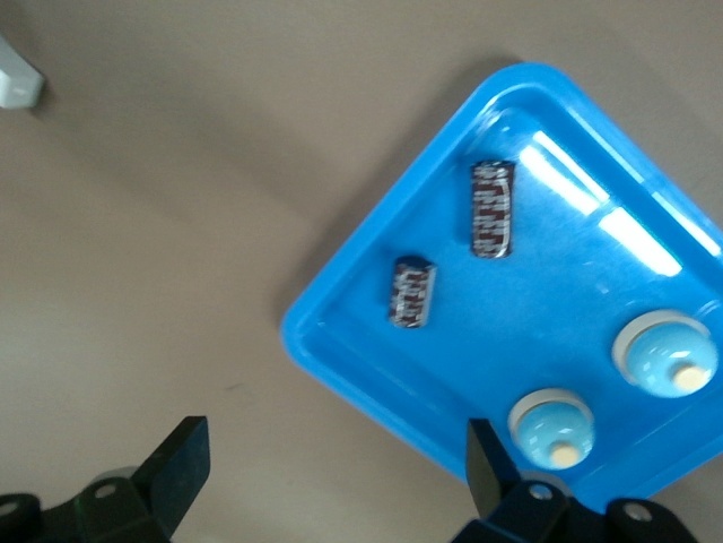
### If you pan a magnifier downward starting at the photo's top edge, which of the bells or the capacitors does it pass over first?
The capacitors

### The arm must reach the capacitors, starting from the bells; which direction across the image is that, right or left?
Left

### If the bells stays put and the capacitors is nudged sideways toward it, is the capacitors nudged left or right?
Right

